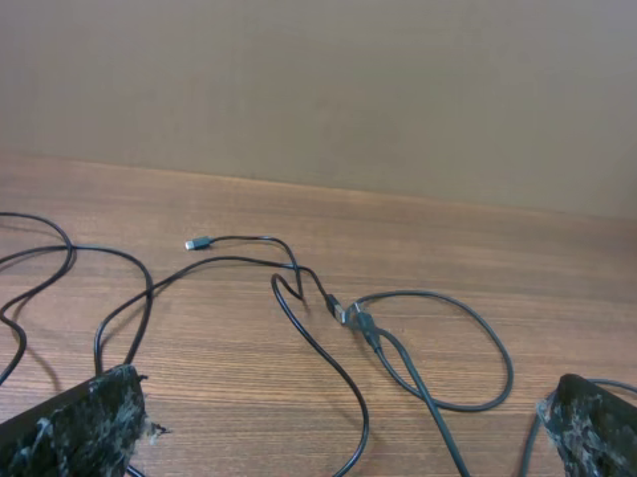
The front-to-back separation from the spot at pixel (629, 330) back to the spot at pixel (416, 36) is 0.12m.
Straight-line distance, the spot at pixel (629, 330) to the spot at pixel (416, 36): 0.42m.
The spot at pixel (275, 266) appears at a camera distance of 0.44m.
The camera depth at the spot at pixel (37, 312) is 0.35m.
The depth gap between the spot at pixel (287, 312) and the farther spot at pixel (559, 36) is 0.15m.
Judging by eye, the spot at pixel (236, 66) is 0.55m from the camera.
